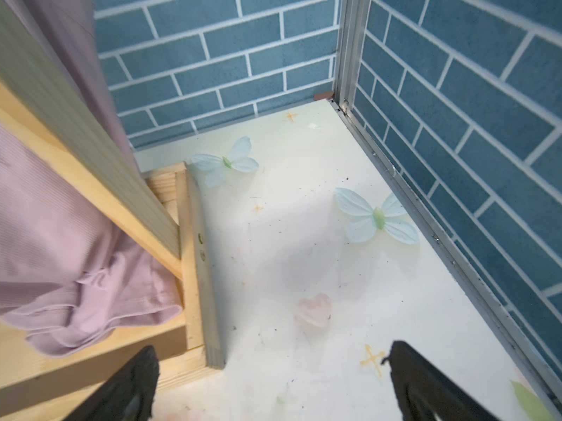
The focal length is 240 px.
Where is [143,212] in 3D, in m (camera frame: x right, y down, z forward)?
(-0.114, 0.002, 0.189)

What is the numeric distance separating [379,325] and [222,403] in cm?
17.3

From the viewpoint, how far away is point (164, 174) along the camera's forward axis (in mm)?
311

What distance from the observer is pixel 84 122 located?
14.4 cm

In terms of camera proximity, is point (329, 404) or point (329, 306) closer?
point (329, 404)

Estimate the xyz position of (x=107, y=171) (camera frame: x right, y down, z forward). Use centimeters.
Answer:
(-11.8, -2.4, 15.5)

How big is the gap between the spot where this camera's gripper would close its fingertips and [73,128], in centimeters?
15.9

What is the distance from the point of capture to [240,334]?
0.248 metres

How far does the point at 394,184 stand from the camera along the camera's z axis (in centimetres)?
37.7

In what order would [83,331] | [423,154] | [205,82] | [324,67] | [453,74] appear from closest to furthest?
[83,331], [453,74], [423,154], [205,82], [324,67]

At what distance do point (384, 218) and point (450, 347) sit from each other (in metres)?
0.149

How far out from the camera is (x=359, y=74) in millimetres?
462

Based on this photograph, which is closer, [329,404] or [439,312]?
[329,404]

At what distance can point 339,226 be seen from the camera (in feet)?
1.054

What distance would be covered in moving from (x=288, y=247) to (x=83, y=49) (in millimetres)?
266

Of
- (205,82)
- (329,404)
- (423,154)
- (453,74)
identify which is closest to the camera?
(329,404)

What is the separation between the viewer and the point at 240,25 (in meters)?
0.358

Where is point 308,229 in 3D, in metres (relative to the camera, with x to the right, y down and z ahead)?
(0.037, 0.025, 0.319)

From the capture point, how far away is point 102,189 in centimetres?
14.8

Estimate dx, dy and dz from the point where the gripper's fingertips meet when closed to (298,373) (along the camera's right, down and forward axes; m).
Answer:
(0.022, 0.096, 0.137)

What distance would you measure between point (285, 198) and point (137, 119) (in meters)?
0.305

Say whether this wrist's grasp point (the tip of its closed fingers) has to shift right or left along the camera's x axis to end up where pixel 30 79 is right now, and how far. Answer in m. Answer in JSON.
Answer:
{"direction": "left", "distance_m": 0.120}

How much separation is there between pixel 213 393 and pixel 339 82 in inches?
20.10

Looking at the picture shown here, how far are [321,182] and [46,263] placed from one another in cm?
32.2

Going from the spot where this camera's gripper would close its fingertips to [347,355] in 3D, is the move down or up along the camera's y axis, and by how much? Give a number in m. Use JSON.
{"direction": "down", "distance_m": 0.083}

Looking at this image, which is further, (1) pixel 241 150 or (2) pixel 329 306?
(1) pixel 241 150

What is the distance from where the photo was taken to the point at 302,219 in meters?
0.327
